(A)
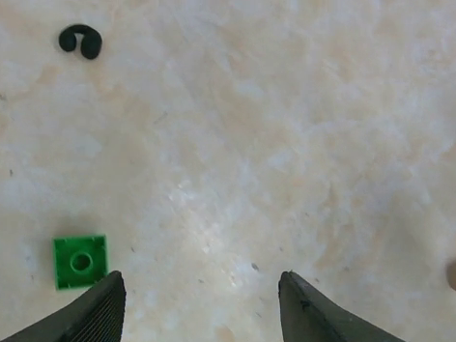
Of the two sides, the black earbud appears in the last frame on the left.
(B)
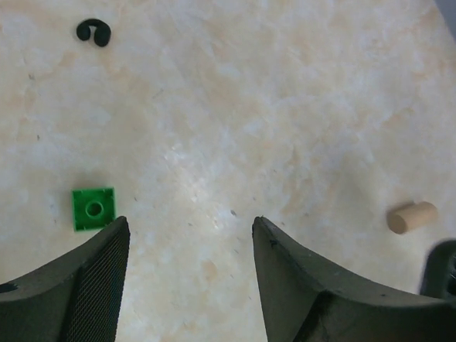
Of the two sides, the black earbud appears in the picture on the left.
